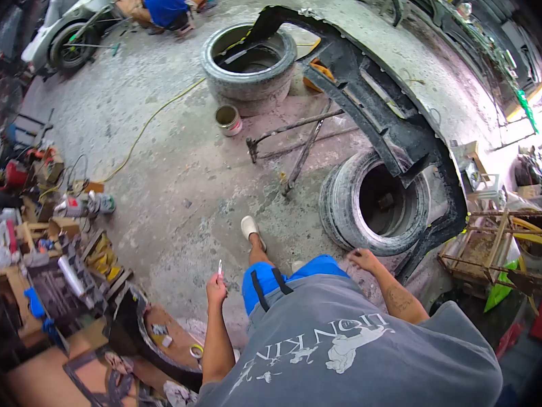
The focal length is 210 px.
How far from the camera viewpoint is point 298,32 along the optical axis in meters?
1.49

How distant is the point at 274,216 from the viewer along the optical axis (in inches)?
55.70

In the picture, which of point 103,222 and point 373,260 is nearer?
point 373,260

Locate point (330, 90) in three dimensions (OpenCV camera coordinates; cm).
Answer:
(31.9, -59.3, 95.2)

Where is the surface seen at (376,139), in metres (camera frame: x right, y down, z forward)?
(0.541, -0.323, 0.938)

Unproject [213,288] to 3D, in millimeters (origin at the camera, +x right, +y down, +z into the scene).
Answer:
(-185, 274, 618)

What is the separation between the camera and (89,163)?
1.43 meters

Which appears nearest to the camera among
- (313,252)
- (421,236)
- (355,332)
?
(355,332)

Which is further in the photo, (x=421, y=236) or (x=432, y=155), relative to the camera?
(x=421, y=236)

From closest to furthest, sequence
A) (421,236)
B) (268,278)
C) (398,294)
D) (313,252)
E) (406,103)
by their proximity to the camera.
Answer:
1. (398,294)
2. (268,278)
3. (406,103)
4. (421,236)
5. (313,252)

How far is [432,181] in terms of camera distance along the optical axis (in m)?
1.47

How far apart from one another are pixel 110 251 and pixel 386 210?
2301mm

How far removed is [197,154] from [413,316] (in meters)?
1.50

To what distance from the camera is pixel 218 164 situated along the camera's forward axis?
141.5cm

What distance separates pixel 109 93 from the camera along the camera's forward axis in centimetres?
141.3

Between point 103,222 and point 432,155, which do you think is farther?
point 103,222

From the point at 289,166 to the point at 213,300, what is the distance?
1.07 metres

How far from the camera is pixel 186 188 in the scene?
1418mm

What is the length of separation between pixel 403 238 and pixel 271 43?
5.077 feet

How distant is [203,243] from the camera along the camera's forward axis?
1402 mm

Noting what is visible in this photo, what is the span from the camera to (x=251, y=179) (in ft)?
4.76

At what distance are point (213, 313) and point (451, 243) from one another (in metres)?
2.04

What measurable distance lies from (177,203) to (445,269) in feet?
7.49
